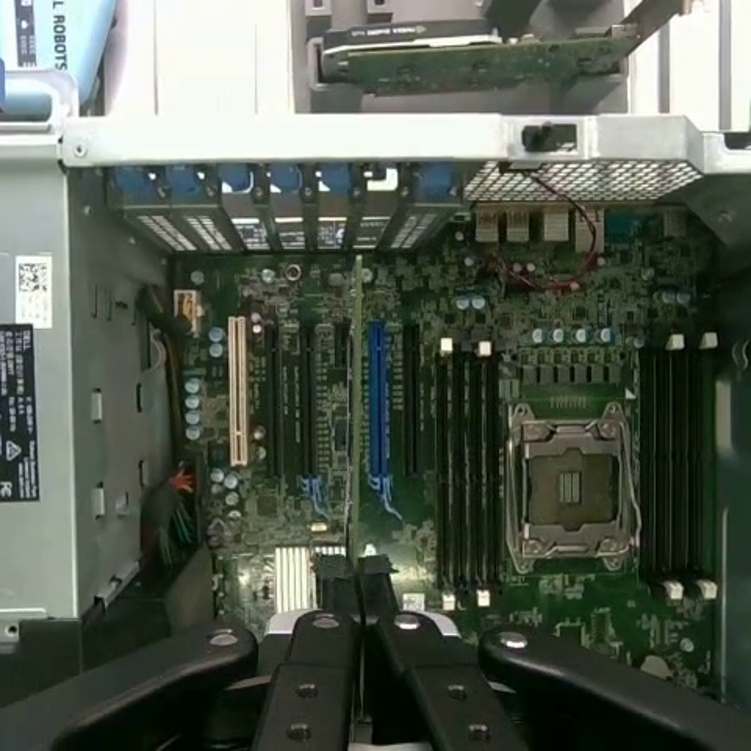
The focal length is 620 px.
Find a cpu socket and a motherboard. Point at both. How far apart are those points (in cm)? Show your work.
Cpu socket: pixel (570, 484), depth ≈ 37.0 cm
Motherboard: pixel (476, 407), depth ≈ 36.9 cm
Offset across the image ≈ 7.4 cm
Depth offset = 37.0 − 36.9 = 0.1 cm
Total distance = √(offset across the image² + depth offset²) = √(7.4² + 0.1²) = 7.4 cm
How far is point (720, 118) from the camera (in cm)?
39.1
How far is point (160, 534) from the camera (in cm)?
29.9
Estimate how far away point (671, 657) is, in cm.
37.6
